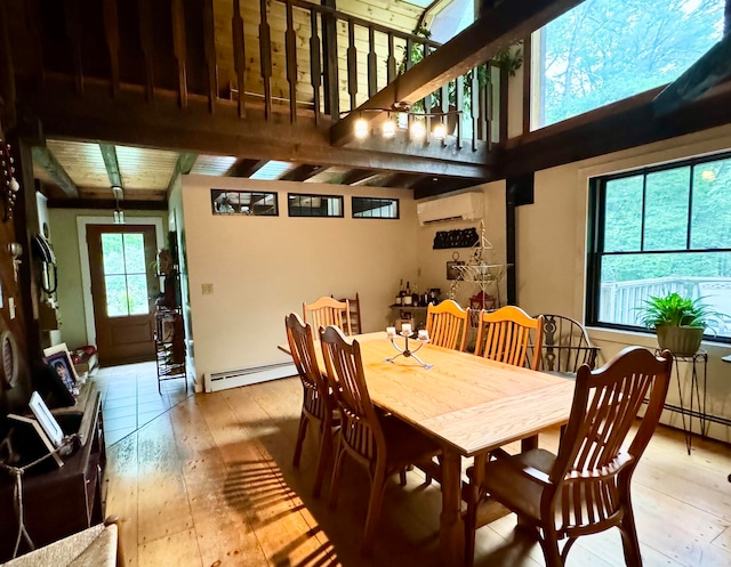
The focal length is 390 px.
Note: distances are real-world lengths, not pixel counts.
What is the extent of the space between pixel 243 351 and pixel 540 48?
435 cm

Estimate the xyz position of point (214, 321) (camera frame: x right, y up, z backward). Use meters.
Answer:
(-1.65, -0.41, -4.28)

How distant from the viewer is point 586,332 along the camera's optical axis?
3.44 metres

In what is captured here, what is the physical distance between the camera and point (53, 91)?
2229mm

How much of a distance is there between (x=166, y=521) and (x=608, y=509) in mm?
2128

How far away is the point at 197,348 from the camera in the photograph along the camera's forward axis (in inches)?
166

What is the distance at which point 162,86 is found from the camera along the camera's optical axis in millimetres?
2990

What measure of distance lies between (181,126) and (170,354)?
3035mm

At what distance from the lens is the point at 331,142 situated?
9.94ft

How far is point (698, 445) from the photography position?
9.05 feet

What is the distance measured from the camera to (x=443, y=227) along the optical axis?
197 inches

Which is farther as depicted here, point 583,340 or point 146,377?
point 146,377

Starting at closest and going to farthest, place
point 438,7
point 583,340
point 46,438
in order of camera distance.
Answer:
point 46,438
point 583,340
point 438,7

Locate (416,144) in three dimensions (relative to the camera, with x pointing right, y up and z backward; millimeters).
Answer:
(443, 1215, -3414)

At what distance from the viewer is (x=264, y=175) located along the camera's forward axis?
4.73 m

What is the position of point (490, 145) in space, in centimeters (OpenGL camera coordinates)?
(123, 136, -385)

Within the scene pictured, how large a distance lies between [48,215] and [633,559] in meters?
6.84

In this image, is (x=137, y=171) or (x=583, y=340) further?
(x=137, y=171)

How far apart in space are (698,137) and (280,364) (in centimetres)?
434

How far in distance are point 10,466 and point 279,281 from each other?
3232 mm

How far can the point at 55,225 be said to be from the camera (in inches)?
211

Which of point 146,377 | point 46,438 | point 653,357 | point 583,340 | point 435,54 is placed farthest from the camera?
point 146,377

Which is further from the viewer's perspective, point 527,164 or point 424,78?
point 527,164
